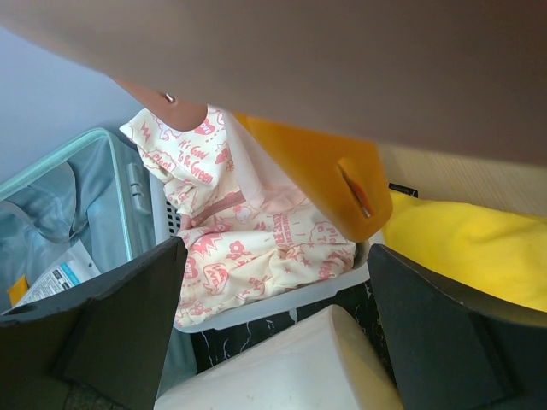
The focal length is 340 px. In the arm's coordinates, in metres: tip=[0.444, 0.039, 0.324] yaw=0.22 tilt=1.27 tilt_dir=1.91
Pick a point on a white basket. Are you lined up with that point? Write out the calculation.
White basket: pixel (166, 218)
Spot straight below the gripper: (366, 307)
Error right in the image ~ -0.234 m
Error up in the image ~ 0.116 m
Image right, in the arm's axes = (cos(yaw), sin(yaw)) = (cos(0.22), sin(0.22)) = (0.976, 0.218)
Image up, in the arm's axes = (-sin(yaw), cos(yaw)) = (-0.218, 0.976)
Move = error right * image right + error up * image up = -0.234 * (0.976, 0.218) + 0.116 * (-0.218, 0.976) = (-0.254, 0.062) m
New position = tip + move = (0.444, 0.039) + (-0.254, 0.062) = (0.190, 0.101) m
Distance to move = sqrt((-0.254)**2 + 0.062**2) = 0.261 m
Lined up (within 0.02 m)? 0.261 >= 0.02, so no
